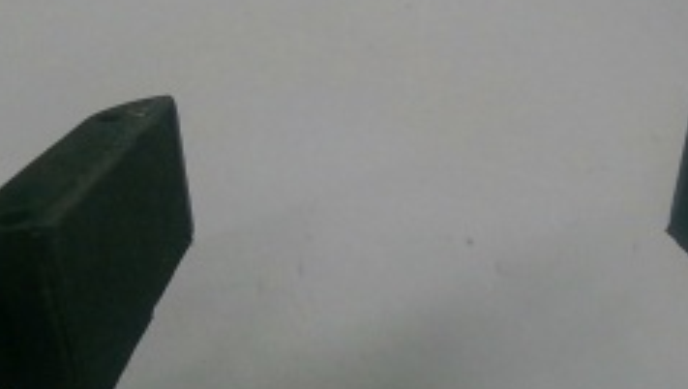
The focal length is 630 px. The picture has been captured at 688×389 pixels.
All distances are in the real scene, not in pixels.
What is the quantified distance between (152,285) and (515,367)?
8.0 centimetres

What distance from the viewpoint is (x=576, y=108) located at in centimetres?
18.9

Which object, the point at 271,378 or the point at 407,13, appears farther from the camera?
the point at 407,13

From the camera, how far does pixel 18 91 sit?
7.39 inches

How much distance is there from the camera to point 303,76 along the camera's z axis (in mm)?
196

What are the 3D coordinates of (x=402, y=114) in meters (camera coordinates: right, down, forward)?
(0.018, -0.024, 0.186)

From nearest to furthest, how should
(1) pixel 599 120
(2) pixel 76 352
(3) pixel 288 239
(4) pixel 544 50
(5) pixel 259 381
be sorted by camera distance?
1. (2) pixel 76 352
2. (5) pixel 259 381
3. (3) pixel 288 239
4. (1) pixel 599 120
5. (4) pixel 544 50

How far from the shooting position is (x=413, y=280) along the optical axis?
0.149m

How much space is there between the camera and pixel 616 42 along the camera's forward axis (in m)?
0.213

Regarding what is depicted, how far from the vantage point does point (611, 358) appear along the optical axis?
5.34 inches

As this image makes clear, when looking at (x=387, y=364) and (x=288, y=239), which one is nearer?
(x=387, y=364)

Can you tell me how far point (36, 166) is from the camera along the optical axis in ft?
0.267

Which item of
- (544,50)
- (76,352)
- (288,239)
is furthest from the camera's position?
(544,50)

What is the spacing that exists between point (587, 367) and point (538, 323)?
0.014 meters

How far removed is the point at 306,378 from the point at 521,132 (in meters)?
0.096

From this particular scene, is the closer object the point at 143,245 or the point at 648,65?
the point at 143,245

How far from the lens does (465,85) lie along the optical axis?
195 millimetres

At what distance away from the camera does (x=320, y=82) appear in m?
0.194

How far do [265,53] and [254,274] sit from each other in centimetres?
8.3

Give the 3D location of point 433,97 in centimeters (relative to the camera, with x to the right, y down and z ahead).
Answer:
(2.8, -3.0, 19.1)

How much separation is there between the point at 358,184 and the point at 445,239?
28mm

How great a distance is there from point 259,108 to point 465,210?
6.7cm

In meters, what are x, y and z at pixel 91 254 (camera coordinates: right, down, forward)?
(-0.029, 0.007, 0.076)
